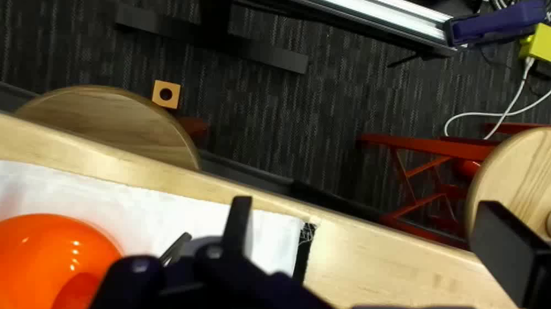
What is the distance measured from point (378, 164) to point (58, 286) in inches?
54.68

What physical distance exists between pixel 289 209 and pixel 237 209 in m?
0.221

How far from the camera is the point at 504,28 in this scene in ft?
1.247

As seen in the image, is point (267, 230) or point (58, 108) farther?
point (58, 108)

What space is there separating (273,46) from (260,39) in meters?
0.070

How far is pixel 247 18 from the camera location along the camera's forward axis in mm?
1499

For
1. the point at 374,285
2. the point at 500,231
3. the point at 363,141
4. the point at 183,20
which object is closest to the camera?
the point at 500,231

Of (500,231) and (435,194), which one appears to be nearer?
(500,231)

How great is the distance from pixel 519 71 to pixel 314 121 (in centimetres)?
91.0

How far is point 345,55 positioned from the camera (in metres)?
1.553

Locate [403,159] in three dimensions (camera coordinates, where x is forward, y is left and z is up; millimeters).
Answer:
(1585, -507, -19)

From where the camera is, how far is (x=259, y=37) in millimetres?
1506

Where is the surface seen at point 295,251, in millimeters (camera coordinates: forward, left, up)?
(353, -17, -86)

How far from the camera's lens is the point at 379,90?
62.07 inches

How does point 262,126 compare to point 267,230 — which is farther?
point 262,126

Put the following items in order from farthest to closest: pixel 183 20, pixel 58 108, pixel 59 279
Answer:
pixel 183 20, pixel 58 108, pixel 59 279

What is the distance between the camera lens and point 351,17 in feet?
1.340

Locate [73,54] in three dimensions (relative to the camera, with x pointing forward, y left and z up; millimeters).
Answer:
(1436, 695, 346)

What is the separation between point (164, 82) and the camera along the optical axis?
4.662 feet

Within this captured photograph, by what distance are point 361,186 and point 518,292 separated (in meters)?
1.474

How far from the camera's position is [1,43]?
1408 mm

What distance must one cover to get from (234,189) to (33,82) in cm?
136.0

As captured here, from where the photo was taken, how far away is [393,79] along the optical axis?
5.198 ft
